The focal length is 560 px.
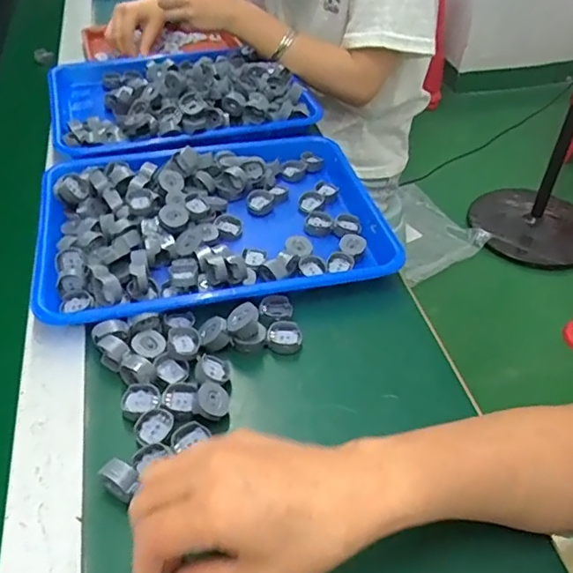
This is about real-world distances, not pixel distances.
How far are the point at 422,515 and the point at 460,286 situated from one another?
1.294 meters

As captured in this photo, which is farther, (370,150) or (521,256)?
(521,256)

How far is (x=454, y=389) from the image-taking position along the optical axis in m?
0.446

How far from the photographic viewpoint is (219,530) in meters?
0.262

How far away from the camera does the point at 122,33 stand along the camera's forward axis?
0.833 meters

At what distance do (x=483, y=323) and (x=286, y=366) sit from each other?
44.85 inches

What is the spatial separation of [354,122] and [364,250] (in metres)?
0.443

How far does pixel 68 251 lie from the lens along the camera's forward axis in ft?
1.646

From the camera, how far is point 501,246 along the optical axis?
1.633 m

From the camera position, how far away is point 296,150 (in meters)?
0.659

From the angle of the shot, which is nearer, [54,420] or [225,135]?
[54,420]

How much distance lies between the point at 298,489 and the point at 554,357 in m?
1.308

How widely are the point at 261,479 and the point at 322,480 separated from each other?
0.104ft

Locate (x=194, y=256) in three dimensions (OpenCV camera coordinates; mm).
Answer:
(-85, -27, 514)

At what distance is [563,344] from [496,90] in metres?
1.261

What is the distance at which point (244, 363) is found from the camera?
1.514 feet

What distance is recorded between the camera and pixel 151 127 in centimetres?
65.8

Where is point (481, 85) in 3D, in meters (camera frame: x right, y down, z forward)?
(0.780, -0.801, 2.233)

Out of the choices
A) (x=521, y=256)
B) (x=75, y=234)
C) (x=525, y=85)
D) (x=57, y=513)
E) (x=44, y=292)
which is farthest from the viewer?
(x=525, y=85)

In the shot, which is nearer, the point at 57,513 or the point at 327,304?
the point at 57,513

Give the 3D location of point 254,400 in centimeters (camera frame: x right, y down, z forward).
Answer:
(-2.5, 8.8, 43.3)

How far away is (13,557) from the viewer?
0.348 metres

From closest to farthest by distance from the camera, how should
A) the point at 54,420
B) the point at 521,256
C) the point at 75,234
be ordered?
the point at 54,420
the point at 75,234
the point at 521,256
